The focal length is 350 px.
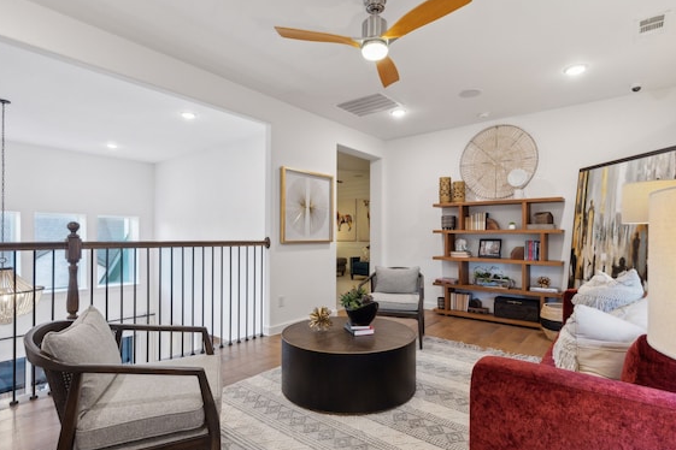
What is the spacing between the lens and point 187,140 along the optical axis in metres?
5.61

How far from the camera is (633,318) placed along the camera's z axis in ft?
5.57

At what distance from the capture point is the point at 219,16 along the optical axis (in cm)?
259

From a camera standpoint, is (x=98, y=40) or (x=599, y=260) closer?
(x=98, y=40)

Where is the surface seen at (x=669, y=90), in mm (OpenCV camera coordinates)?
(3481, -1408, 3636)

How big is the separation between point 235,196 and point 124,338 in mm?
3686

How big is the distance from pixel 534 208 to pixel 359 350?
3.52 m

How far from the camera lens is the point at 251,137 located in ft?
17.8

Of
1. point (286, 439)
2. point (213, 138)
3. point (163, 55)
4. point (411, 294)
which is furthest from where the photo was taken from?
point (213, 138)

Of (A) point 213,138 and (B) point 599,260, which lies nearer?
(B) point 599,260

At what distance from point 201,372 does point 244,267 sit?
4.06 m

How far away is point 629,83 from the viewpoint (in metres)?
3.57

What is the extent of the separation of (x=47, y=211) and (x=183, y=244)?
13.9 ft

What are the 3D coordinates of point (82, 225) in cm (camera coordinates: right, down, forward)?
(-448, 2, 633)

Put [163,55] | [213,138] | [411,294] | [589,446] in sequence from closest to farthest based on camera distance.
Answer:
[589,446] < [163,55] < [411,294] < [213,138]

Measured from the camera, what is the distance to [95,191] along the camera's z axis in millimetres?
6468

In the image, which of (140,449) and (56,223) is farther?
(56,223)

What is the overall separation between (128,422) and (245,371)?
1685 millimetres

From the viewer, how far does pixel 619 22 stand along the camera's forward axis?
8.42ft

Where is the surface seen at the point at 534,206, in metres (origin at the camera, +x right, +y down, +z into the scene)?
(2.55, -0.24, 4.51)

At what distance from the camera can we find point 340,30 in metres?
2.74

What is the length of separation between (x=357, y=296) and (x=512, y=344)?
2.05 metres

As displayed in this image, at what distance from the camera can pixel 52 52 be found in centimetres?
255
